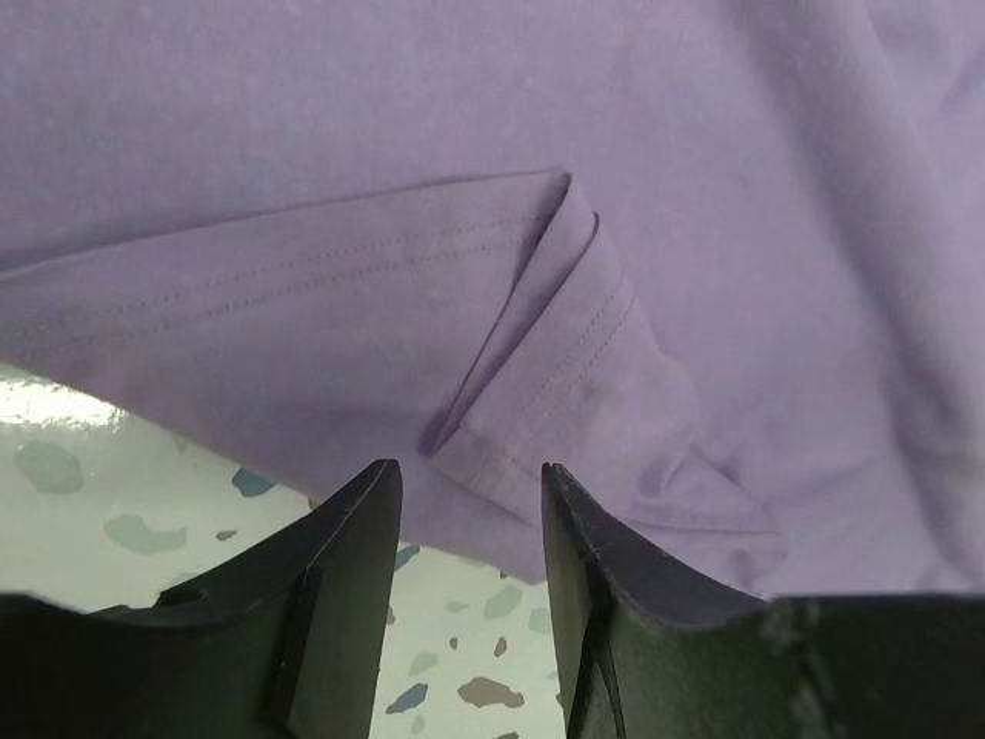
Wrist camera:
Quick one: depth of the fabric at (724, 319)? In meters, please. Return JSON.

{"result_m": 0.220}

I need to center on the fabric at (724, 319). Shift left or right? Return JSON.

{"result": "right"}

